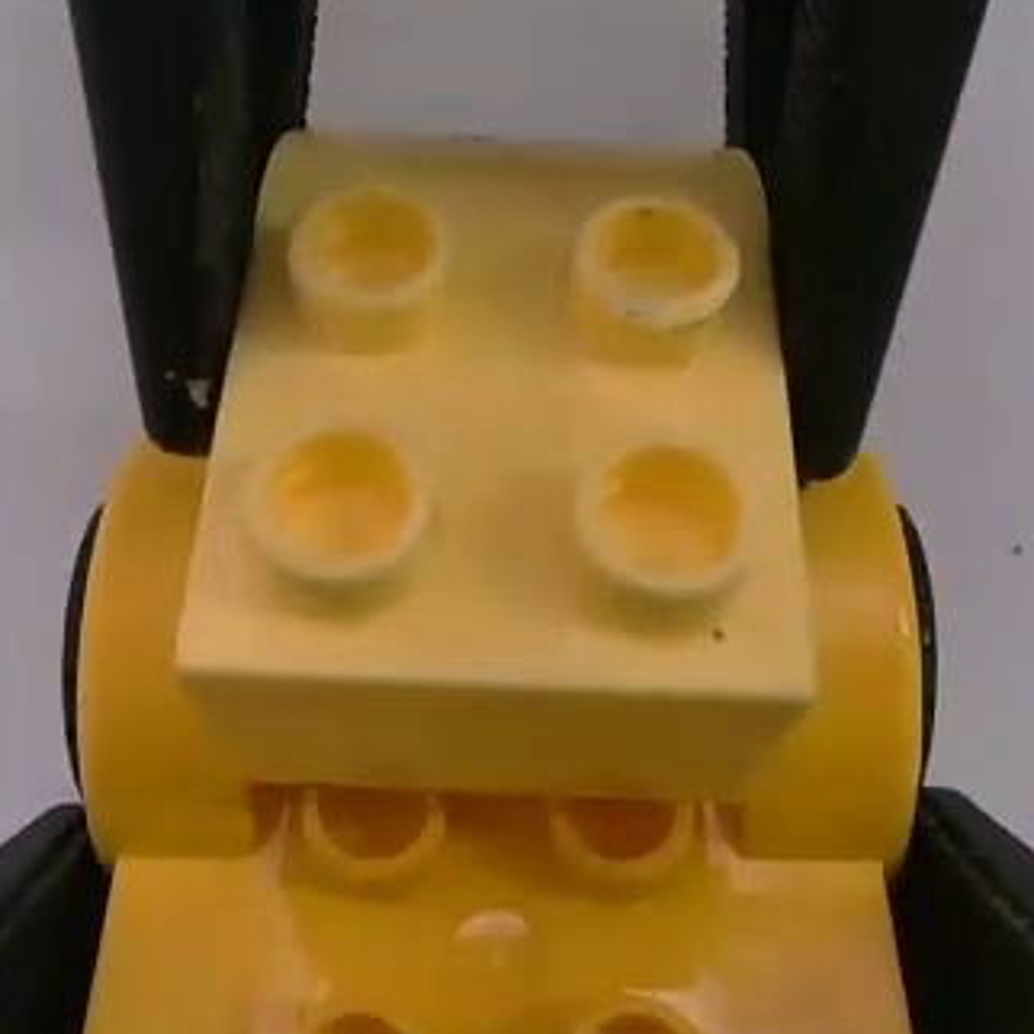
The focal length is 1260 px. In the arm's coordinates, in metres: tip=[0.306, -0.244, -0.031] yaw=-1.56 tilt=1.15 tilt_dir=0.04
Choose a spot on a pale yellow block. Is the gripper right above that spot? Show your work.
Pale yellow block: pixel (489, 480)
Where the gripper would land: (506, 868)
Gap right in the image ≈ 0.002 m
Gap up in the image ≈ 0.008 m
Image right, in the arm's axes = (cos(yaw), sin(yaw)) = (cos(-1.56), sin(-1.56)) = (0.011, -1.000)
Image up, in the arm's axes = (-sin(yaw), cos(yaw)) = (1.000, 0.011)
Move = gap right × image right + gap up × image up = 0.002 × (0.011, -1.000) + 0.008 × (1.000, 0.011) = (0.008, -0.002) m
Target = tip + move = (0.306, -0.244) + (0.008, -0.002) = (0.314, -0.246) m
Distance to move = √(0.008² + (-0.002)²) = 0.008 m
Lined up (within 0.02 m)? 0.008 < 0.02, so yes
